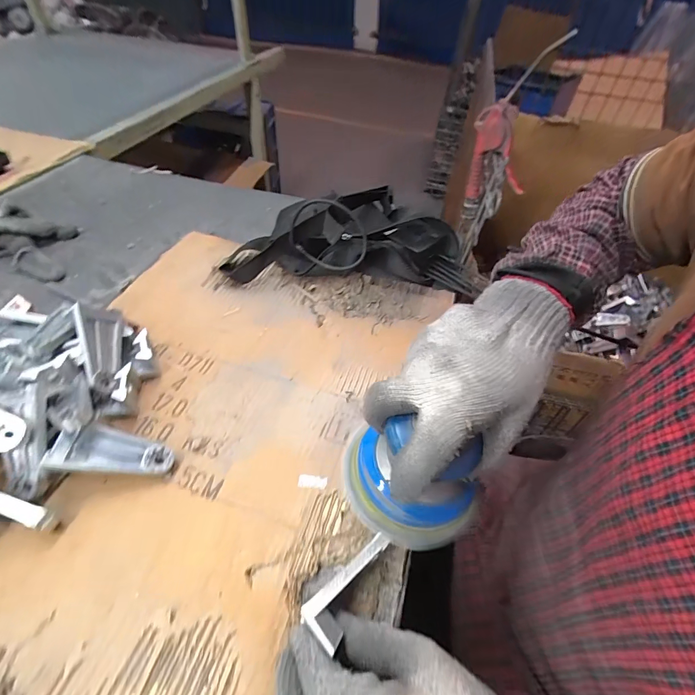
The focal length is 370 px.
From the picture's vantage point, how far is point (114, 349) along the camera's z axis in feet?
1.246

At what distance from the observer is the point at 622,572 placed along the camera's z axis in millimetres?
210

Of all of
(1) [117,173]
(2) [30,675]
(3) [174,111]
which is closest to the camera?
(2) [30,675]

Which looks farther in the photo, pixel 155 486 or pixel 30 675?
pixel 155 486

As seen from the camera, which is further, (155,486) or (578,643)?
(155,486)

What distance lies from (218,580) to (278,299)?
324mm

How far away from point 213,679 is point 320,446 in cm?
18.0

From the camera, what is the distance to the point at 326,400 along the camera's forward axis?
392 millimetres

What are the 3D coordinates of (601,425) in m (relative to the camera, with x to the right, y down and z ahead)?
(0.190, 0.059, 0.275)

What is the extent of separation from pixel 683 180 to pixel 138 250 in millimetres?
629

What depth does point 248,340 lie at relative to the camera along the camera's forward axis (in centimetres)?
44.5

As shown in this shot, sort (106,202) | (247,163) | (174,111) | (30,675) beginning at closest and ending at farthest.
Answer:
(30,675) < (106,202) < (174,111) < (247,163)

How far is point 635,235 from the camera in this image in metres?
0.311

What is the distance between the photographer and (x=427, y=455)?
22.9 centimetres

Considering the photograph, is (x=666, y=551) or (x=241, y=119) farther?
(x=241, y=119)

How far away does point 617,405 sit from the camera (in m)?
0.267

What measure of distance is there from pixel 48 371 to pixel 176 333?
129 millimetres

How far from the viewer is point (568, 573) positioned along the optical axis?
27.0cm

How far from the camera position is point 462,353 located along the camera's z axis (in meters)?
0.263

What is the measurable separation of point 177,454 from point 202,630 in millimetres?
142

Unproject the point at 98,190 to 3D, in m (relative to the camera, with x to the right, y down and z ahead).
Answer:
(-0.445, -0.280, 0.655)

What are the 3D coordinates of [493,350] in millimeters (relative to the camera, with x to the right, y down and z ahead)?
(102, 2, 255)

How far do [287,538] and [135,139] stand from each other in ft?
3.244
